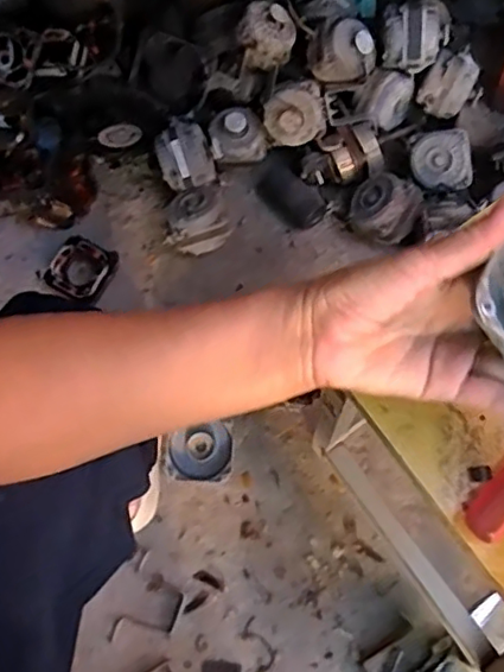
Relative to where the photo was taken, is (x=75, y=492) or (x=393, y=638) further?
(x=393, y=638)

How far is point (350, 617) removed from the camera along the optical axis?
0.800m

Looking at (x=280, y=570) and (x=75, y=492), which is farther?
(x=280, y=570)

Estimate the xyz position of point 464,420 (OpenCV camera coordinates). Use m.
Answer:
(0.134, 0.053, 0.427)

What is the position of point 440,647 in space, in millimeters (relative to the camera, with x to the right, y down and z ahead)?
(213, 349, 781)

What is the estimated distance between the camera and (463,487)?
41.4 cm

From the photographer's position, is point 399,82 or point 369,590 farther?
point 399,82

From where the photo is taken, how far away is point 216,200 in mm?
902

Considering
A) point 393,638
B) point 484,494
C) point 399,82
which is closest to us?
point 484,494

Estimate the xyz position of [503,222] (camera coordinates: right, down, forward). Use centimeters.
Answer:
(11.9, -5.4, 31.3)

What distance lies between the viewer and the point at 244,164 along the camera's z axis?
968mm

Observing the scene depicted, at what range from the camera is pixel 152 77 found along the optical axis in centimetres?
94.1

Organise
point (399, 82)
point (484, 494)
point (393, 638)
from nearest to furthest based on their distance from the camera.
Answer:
point (484, 494) < point (393, 638) < point (399, 82)

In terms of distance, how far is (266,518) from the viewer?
850 millimetres

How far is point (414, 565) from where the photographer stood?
75.4cm

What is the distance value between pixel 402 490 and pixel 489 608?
15.8 centimetres

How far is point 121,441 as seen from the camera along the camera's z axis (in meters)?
0.372

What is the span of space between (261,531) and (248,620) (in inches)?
3.90

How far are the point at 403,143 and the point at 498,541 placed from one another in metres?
0.666

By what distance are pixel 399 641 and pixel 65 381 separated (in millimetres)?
604

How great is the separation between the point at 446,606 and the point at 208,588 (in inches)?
10.87

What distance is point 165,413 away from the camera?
361 millimetres

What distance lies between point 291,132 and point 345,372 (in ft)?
2.098
